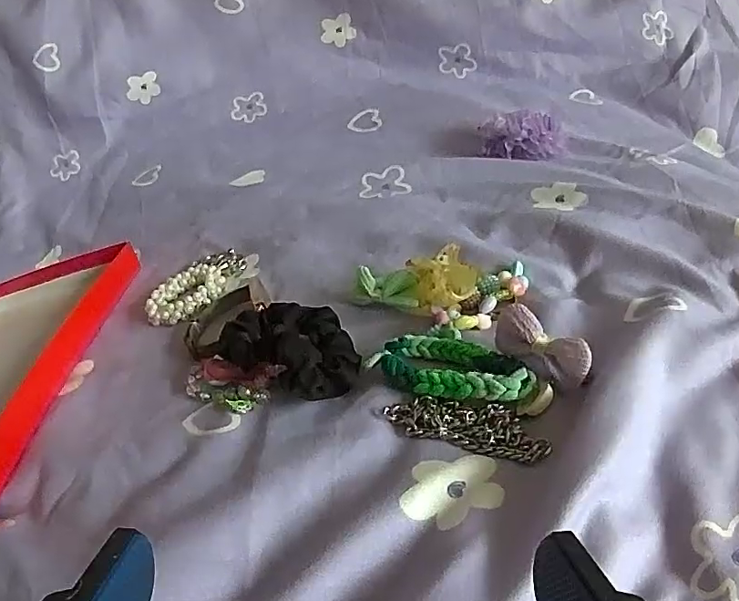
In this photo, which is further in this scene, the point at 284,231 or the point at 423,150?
the point at 423,150

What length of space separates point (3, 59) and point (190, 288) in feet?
1.610

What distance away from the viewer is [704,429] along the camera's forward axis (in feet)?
0.692

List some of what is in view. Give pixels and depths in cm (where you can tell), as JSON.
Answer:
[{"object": "green braided band", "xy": [446, 368]}, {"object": "chain", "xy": [464, 437]}, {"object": "black scrunchie", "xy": [300, 341], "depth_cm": 27.8}]

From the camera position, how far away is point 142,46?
24.03 inches

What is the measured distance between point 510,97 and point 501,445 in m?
0.456

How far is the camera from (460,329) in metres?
0.293

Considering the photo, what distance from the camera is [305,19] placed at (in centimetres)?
61.3

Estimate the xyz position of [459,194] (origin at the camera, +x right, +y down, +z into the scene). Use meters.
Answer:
(0.071, -0.084, 0.433)

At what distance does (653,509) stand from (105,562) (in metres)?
0.194

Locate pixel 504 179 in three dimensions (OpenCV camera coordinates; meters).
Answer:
(0.108, -0.099, 0.438)

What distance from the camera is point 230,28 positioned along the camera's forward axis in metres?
0.619

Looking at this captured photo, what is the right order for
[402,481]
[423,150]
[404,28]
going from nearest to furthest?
[402,481], [423,150], [404,28]

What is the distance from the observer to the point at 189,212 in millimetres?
504

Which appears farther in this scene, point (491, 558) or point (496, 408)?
point (496, 408)

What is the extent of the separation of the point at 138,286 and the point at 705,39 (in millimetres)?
669

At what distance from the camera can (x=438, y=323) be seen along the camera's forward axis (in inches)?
11.77

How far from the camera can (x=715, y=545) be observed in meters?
0.168
